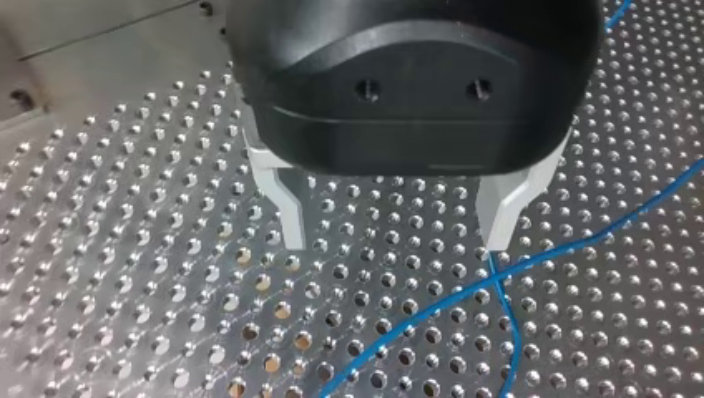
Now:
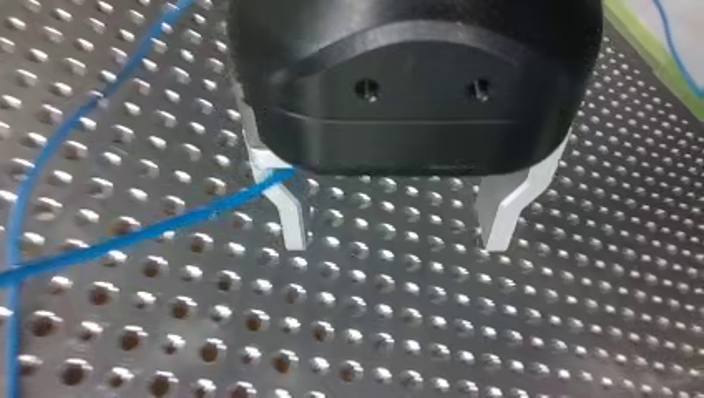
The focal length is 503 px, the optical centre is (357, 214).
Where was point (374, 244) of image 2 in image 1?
[673, 226]
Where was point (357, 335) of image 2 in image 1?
[677, 287]
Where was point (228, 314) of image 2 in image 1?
[595, 273]
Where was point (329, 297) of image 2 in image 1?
[653, 262]
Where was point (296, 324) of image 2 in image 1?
[636, 279]
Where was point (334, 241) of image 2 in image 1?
[646, 225]
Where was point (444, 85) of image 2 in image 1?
on the gripper
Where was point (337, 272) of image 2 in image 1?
[654, 246]
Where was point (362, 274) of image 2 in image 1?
[670, 246]
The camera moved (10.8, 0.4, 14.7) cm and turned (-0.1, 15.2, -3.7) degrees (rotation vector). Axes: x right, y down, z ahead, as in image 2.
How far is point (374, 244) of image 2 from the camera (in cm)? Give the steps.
Same point in image 1: (673, 226)
Lens distortion: small
Without the rotation = (673, 226) rotated by (0.1, -15.2, 3.7) degrees = (509, 238)
Parallax in x = 509 − 374 = 135 px
Pixels from centre = 509 − 357 = 152 px
Depth = (focal length × move right − pixels from centre × move ahead) ÷ parallax = (503 × 10.8 − 152 × 14.7) ÷ 135 = (5432.4 − 2234.4) ÷ 135 = 3198 ÷ 135 = 23.7 cm
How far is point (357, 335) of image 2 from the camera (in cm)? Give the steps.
Same point in image 1: (677, 287)
Lens distortion: small
Without the rotation = (677, 287) rotated by (0.1, -15.2, 3.7) degrees = (509, 292)
Parallax in x = 509 − 357 = 152 px
Pixels from centre = 509 − 357 = 152 px
Depth = (focal length × move right − pixels from centre × move ahead) ÷ parallax = (503 × 10.8 − 152 × 14.7) ÷ 152 = (5432.4 − 2234.4) ÷ 152 = 3198 ÷ 152 = 21.0 cm
